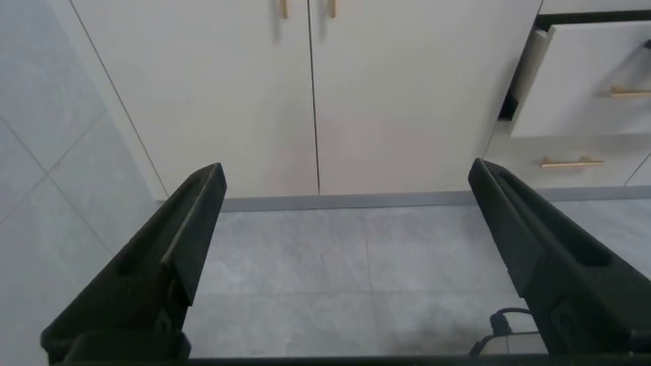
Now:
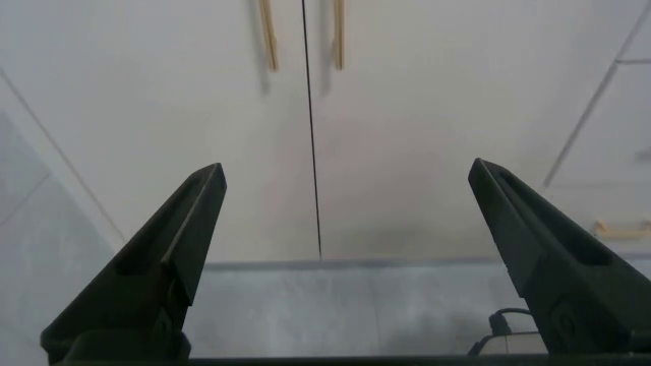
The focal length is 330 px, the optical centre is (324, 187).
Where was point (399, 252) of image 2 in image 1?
[383, 186]
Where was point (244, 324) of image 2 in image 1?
[255, 249]
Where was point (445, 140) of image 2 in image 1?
[413, 78]
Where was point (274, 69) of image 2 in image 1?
[283, 17]
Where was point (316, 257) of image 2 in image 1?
[315, 192]
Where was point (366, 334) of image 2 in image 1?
[357, 255]
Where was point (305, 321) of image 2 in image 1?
[306, 247]
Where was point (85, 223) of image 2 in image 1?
[130, 155]
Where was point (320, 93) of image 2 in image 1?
[317, 37]
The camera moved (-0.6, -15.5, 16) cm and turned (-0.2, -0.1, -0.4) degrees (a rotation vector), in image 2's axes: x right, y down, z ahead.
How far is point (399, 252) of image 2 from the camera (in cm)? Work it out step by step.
Same point in image 1: (383, 186)
Lens distortion: small
Without the rotation = (383, 186) rotated by (0.2, 0.1, 0.4) degrees = (384, 185)
Parallax in y = 185 - 252 = -67 px
Pixels from centre = 185 - 187 = -2 px
Depth = (focal length · move down - pixels from centre · move ahead) / parallax = (330 · (-15.5) - (-2) · 16) / (-67) = (-5115 - (-32)) / (-67) = -5083 / (-67) = 75.9 cm
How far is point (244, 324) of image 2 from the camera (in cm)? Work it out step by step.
Same point in image 1: (255, 249)
Lens distortion: small
Without the rotation = (255, 249) rotated by (0.2, 0.1, 0.4) degrees = (255, 247)
Parallax in y = 247 - 324 = -77 px
Pixels from centre = 247 - 187 = 60 px
Depth = (focal length · move down - pixels from centre · move ahead) / parallax = (330 · (-15.5) - 60 · 16) / (-77) = (-5115 - 960) / (-77) = -6075 / (-77) = 78.9 cm
